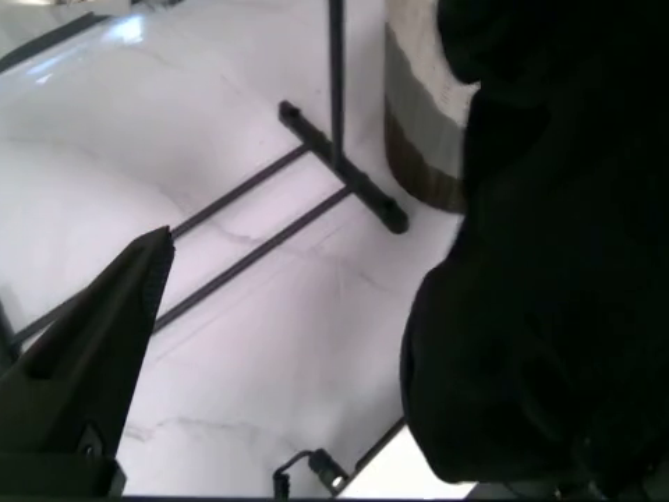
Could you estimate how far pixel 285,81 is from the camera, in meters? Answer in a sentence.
Seen from the camera, pixel 285,81 lies at a depth of 1.083 m.
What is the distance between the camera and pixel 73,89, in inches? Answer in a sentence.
From the viewpoint of this photo, pixel 73,89 is 41.9 in away.
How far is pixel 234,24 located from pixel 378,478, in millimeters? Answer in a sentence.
Pixel 234,24 and pixel 378,478 are 1132 mm apart.
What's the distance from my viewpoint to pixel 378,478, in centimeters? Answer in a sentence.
Pixel 378,478 sits 47.4 cm from the camera.
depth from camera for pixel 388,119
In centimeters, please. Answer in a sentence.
In camera coordinates, pixel 388,119 has a depth of 87.0 cm.
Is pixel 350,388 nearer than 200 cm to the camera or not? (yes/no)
Yes.
